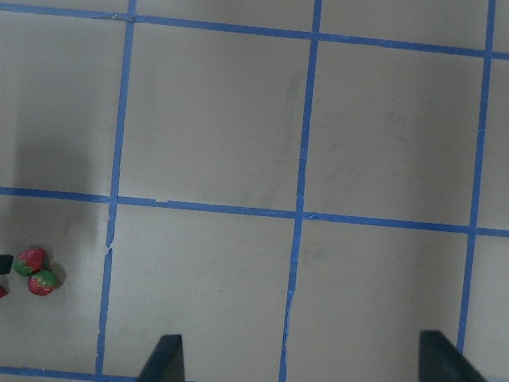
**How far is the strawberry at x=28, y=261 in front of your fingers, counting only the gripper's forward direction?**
31.3 centimeters

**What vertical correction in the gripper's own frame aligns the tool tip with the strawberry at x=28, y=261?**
down by 4.9 centimeters

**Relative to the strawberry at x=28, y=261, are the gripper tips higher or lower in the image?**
lower

